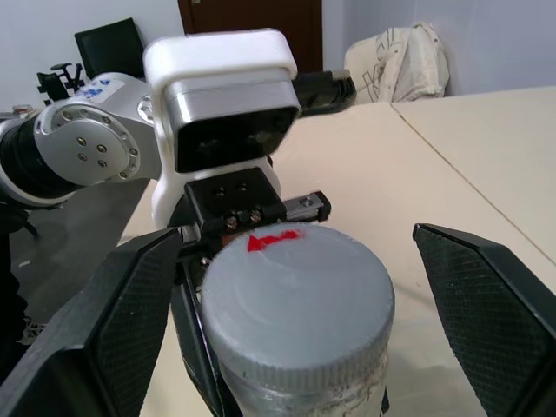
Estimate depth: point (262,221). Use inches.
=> 5.2
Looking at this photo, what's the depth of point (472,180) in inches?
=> 16.3
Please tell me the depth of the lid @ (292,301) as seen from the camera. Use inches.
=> 2.8
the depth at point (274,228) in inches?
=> 3.6
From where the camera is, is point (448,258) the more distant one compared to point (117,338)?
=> yes
